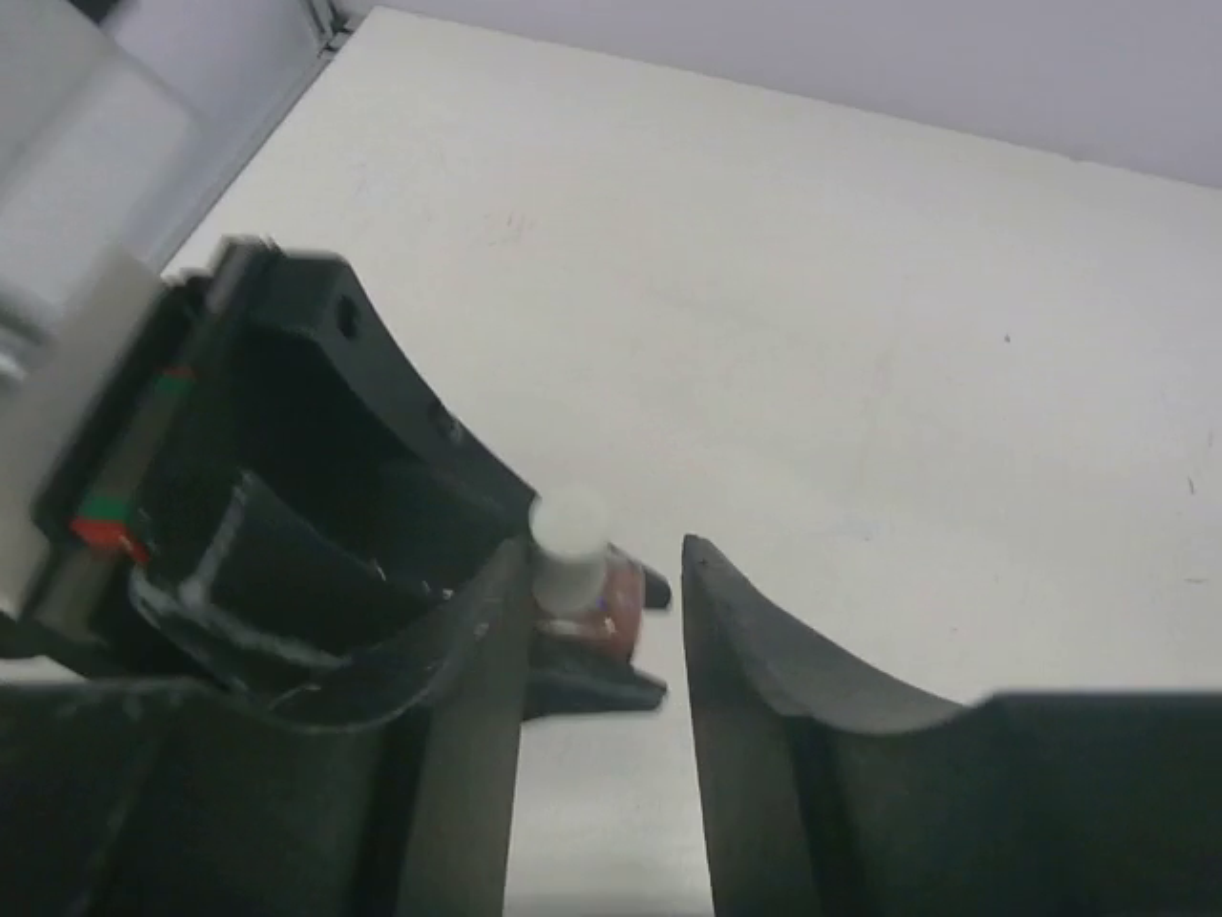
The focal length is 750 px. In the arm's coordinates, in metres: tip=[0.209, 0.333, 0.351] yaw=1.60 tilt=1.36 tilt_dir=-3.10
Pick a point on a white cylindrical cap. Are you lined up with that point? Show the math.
White cylindrical cap: pixel (568, 520)
Where the gripper would land if lowered vertically: (606, 556)
Offset right in the image ≈ -0.007 m
Offset up in the image ≈ 0.005 m
Image right, in the arm's axes = (cos(yaw), sin(yaw)) = (cos(1.60), sin(1.60)) = (-0.029, 1.000)
Image up, in the arm's axes = (-sin(yaw), cos(yaw)) = (-1.000, -0.029)
Move = offset right * image right + offset up * image up = -0.007 * (-0.029, 1.000) + 0.005 * (-1.000, -0.029) = (-0.005, -0.007) m
Goal = tip + move = (0.209, 0.333) + (-0.005, -0.007) = (0.204, 0.326) m
Distance to move = sqrt((-0.005)^2 + (-0.007)^2) = 0.009 m
Lined up (within 0.02 m)? 0.009 < 0.02, so yes
